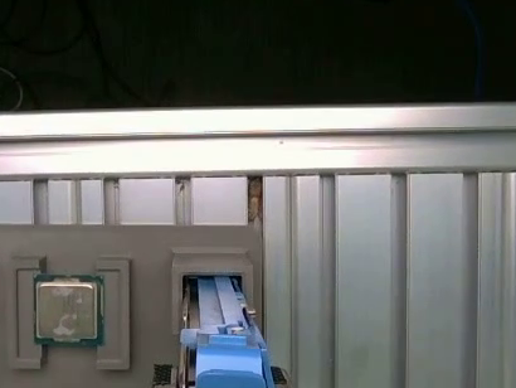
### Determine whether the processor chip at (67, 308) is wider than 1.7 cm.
Yes

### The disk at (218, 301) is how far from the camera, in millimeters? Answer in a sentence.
The depth of the disk at (218, 301) is 195 mm.

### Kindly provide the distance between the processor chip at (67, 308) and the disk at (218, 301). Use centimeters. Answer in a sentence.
distance from the processor chip at (67, 308) to the disk at (218, 301) is roughly 10.1 cm

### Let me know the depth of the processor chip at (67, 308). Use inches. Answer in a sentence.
The processor chip at (67, 308) lies at roughly 10.2 in from the camera.

